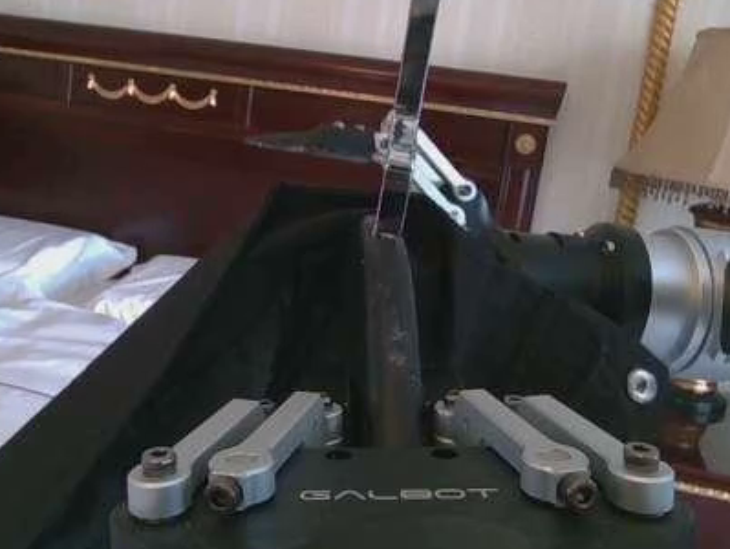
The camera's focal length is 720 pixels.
| the surface at (639,33) range from camera | 1.59 m. |
| measured distance the surface at (306,64) to the surface at (725,187) | 0.92 m. |
| range to the surface at (306,64) | 1.65 m. |
| 3D dist the surface at (639,33) to the surface at (74,235) | 1.41 m. |
| the surface at (74,235) depth estimate | 1.74 m. |
| depth order the surface at (526,112) vs the surface at (725,187) - farther | The surface at (526,112). |
